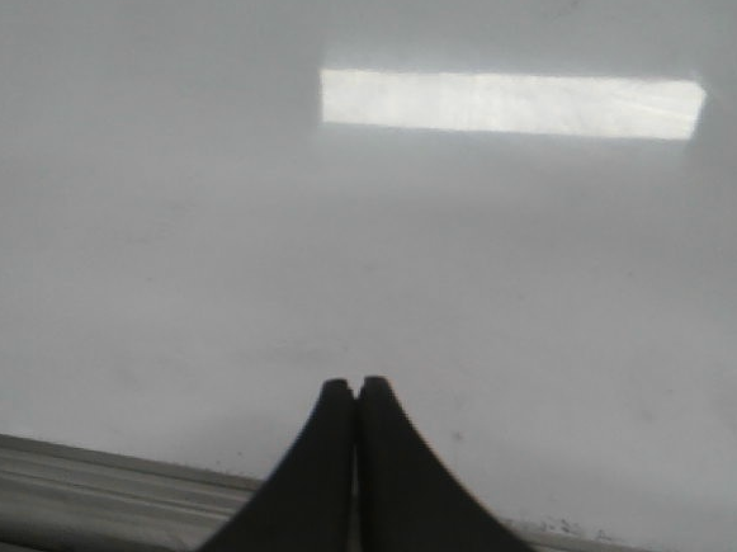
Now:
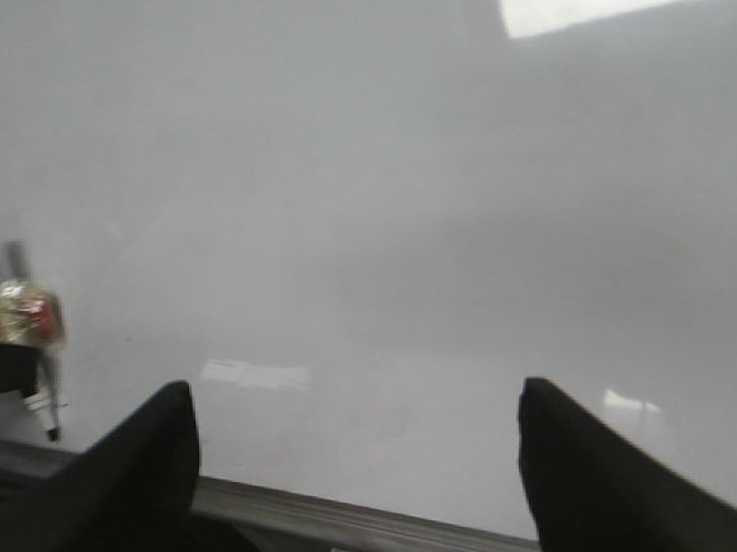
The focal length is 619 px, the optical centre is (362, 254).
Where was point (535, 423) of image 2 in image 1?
on the gripper
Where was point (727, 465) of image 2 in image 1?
[452, 361]
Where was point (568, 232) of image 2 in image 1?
[305, 21]
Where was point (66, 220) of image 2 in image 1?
out of view
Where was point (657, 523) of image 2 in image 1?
on the gripper
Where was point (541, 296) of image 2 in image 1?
[250, 104]
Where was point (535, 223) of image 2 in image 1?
[263, 1]
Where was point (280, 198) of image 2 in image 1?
out of view
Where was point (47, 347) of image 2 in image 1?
out of view
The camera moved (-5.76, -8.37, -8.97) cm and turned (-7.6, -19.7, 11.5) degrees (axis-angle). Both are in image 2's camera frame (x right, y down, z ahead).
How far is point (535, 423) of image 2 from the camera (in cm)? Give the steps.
In image 1: it moves with the camera, so can't triangulate
Depth ≈ 10.0 cm
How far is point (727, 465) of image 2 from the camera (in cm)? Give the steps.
In image 1: (452, 361)
Lens distortion: small
Corrected for the turn = (452, 361) rotated by (7.6, 19.7, -11.5) degrees = (701, 240)
Parallax in y = 240 − 465 = -225 px
Pixels from centre = 240 − 254 = -14 px
Depth = (focal length × move down − pixels from centre × move ahead) ÷ parallax = (619 × (-8.37) − (-14) × (-8.97)) ÷ (-225) = (-5181.03 − 125.58) ÷ (-225) = -5306.61 ÷ (-225) = 23.6 cm
